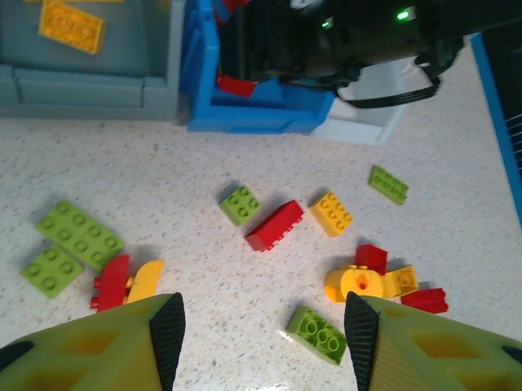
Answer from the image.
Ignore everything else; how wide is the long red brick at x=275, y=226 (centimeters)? I'd put it at 2.6 centimeters.
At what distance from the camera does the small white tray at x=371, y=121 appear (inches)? Maybe 17.2 inches.
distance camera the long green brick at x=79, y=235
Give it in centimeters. Looks like 26.3 centimeters.
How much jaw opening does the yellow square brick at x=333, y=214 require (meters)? Probably around 0.050 meters.
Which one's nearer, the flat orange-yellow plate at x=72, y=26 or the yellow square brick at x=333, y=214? The flat orange-yellow plate is nearer.
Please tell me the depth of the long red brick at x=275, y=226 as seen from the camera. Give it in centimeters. That's 33.2 centimeters.
